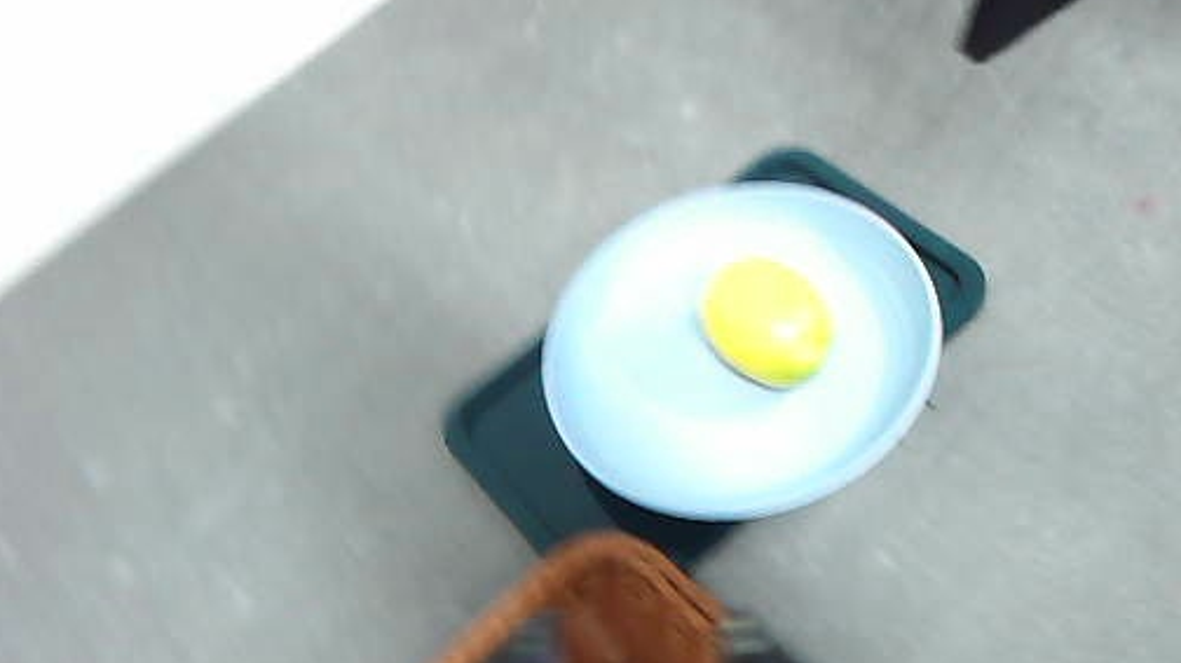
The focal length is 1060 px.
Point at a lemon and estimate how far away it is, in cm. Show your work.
Position in the image: (769, 326)
Endpoints: (706, 291), (828, 351)
Size in pixels = sqrt((828 - 706)^2 + (351 - 291)^2) = 136 px
Actual size ≈ 6.8 cm
Depth = focal length * actual size / size in pixels = 1060 * 6.8 / 136 = 53.0 cm
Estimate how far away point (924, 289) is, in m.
0.525
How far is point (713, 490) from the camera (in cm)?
51.8
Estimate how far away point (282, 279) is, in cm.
67.6
